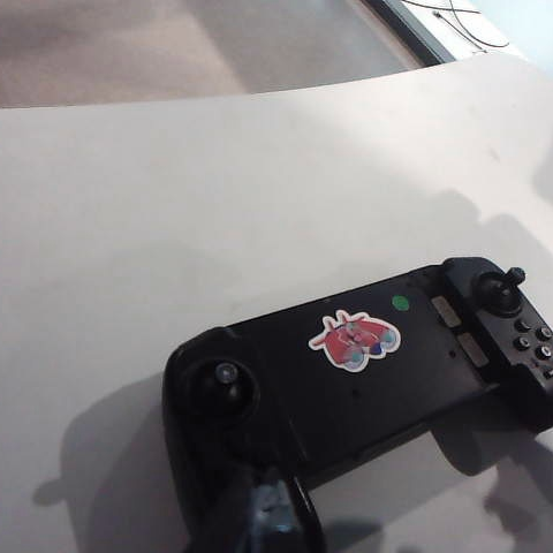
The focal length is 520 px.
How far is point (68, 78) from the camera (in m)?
1.383
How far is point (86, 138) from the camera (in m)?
0.333
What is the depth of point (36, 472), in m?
0.223
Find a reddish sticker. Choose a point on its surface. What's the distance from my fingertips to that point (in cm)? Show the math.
Where the fingertips would meet: at (255, 487), depth: about 9.5 cm
Reddish sticker: at (357, 339), depth: about 27.0 cm
Forward = object depth - fingertip depth = 27.0 - 9.5 = 17.5 cm
Right of the fingertips: about 3.5 cm
Down from the fingertips: about -0.6 cm
Distance = sqrt(forward^2 + right^2 + down^2) = sqrt(17.5^2 + 3.5^2 + (-0.6)^2) = 17.9 cm
